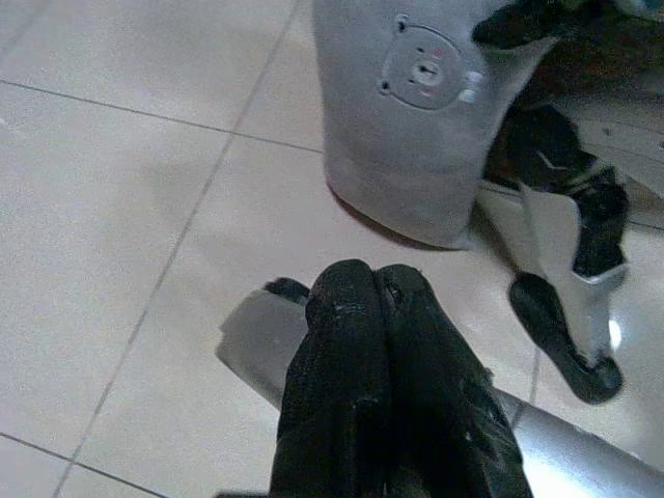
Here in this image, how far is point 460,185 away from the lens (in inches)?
19.44

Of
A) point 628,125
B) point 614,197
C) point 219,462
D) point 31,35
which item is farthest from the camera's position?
point 31,35

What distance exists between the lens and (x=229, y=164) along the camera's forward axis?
2.494 feet

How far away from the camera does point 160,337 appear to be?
64.8 centimetres

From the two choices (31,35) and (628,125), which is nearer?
(628,125)

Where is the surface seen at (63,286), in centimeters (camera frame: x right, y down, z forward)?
(-44.3, 6.5, 68.4)

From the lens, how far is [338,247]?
0.684 meters

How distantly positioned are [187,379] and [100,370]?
135mm

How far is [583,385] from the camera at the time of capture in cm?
58.1

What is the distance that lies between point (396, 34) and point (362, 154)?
0.479 ft

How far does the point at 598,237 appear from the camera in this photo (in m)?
0.444

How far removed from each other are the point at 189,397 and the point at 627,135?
605 mm

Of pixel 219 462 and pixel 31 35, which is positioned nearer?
pixel 219 462

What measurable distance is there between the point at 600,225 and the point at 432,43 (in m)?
0.251

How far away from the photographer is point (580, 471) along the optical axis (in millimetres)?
178

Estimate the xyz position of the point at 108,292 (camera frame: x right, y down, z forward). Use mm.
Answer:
(-368, 73, 679)

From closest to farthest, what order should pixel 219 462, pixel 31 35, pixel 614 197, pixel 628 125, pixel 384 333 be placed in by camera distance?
1. pixel 384 333
2. pixel 628 125
3. pixel 614 197
4. pixel 219 462
5. pixel 31 35

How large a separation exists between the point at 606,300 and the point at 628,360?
6.90 inches

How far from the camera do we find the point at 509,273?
0.665m

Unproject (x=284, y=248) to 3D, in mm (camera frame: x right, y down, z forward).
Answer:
(-86, 3, 693)

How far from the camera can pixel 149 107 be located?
81.5cm

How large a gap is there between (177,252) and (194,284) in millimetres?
66

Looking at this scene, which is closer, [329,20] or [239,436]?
[329,20]
